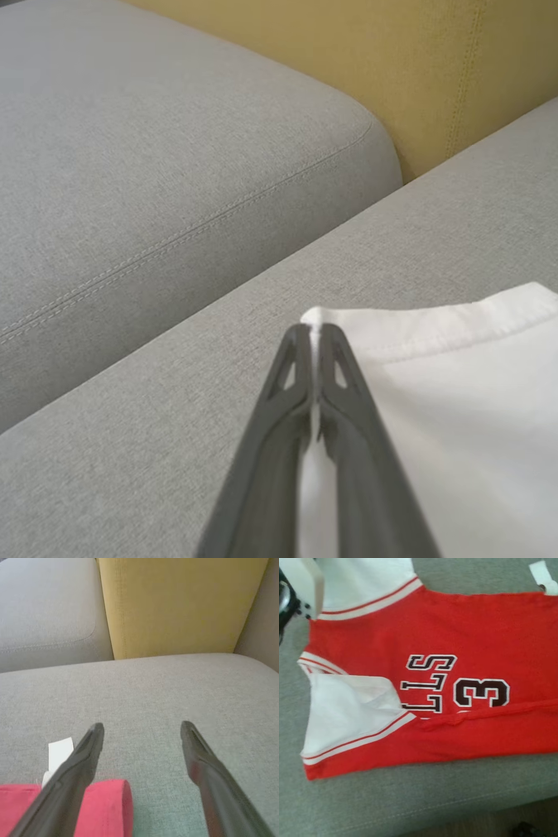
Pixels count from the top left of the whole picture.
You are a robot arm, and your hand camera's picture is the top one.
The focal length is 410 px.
Out of the surface at [40, 18] and the yellow back cushion located at [362, 52], the one further from the camera is the surface at [40, 18].
The estimated depth of the surface at [97, 53] from the camera is 65.1 cm.
The surface at [238, 48] has a depth from the camera of 66.1 cm.
The camera sees the surface at [401, 69] at a depth of 48.5 cm.
The distance from the camera to the surface at [183, 179] comes out to 40.7 cm.
